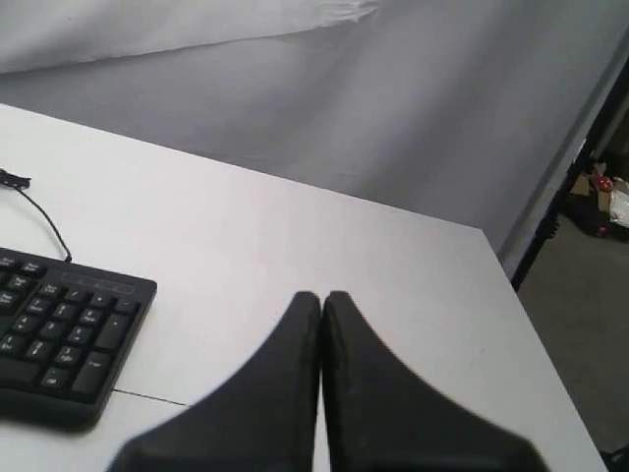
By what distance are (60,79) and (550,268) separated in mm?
2531

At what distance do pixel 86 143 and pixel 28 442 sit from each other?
44.2 centimetres

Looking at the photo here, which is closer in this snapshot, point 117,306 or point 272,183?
point 117,306

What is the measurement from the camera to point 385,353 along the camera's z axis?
85mm

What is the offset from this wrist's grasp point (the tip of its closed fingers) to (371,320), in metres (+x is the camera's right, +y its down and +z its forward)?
(0.058, 0.073, 0.377)

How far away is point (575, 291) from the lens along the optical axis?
8.264 ft

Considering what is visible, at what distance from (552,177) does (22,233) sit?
1017 mm

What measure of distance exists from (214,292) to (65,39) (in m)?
0.70

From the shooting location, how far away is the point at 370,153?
1036 millimetres

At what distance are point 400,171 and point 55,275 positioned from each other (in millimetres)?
785

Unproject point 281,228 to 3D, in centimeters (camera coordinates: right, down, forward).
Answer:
(-4.0, 1.6, 60.1)

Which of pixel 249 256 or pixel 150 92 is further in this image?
pixel 150 92

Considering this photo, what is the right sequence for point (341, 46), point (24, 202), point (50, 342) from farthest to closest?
1. point (341, 46)
2. point (24, 202)
3. point (50, 342)

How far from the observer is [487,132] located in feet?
3.33

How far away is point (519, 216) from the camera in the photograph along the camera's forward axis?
3.690 feet

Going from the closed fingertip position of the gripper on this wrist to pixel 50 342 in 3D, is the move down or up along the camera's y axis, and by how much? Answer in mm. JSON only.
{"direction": "down", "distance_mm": 55}

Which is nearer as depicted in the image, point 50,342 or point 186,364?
point 50,342

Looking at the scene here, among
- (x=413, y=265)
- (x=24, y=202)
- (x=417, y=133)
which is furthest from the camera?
(x=417, y=133)

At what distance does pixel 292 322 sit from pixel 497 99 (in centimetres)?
99.2

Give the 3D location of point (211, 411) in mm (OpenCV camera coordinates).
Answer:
(-14, 26, 65)

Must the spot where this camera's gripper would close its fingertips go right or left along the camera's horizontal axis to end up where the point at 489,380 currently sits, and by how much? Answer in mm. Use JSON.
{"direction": "right", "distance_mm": 167}

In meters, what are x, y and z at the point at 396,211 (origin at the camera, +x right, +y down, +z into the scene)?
(0.127, -0.006, 0.742)

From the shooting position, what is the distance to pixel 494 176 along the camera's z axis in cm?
106.4

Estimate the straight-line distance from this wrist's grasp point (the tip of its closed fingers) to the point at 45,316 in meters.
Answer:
0.31

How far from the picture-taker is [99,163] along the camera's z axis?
0.61 meters

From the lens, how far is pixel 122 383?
351mm

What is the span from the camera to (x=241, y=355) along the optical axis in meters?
0.41
